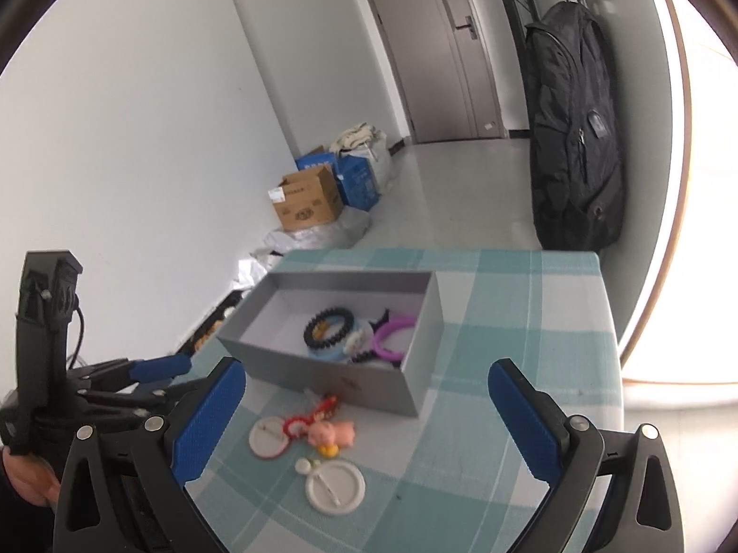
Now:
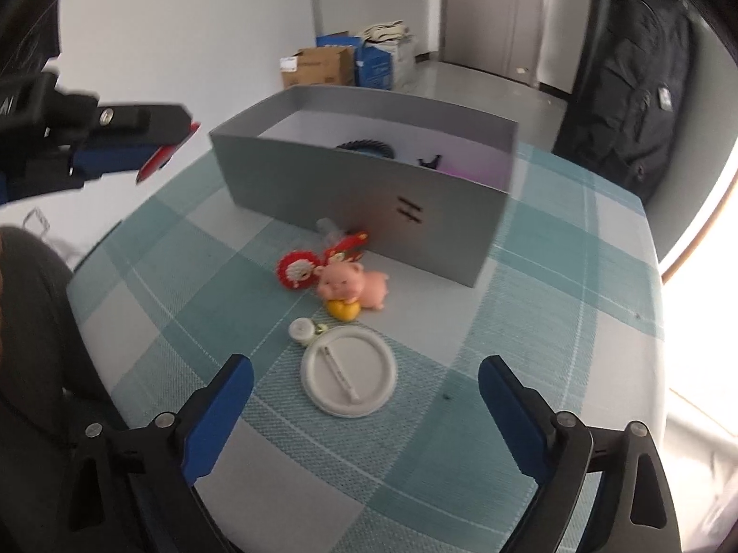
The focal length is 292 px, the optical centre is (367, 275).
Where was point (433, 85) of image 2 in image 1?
[416, 172]
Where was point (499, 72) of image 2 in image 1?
[470, 135]
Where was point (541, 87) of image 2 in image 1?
[511, 134]
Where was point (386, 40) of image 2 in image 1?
[357, 146]
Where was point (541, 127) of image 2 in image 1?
[522, 178]
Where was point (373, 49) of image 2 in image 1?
[349, 158]
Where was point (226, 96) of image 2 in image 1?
[229, 236]
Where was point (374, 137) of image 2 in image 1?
[337, 304]
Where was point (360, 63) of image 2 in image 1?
[340, 177]
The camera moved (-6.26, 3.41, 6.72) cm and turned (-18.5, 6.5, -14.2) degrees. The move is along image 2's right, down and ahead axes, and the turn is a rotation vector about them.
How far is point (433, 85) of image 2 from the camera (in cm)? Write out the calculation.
In image 1: (416, 172)
Lens distortion: too large to triangulate
Estimated depth ≈ 151.8 cm
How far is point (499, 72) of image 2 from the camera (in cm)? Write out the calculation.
In image 1: (470, 135)
Lens distortion: too large to triangulate
Estimated depth ≈ 177.8 cm
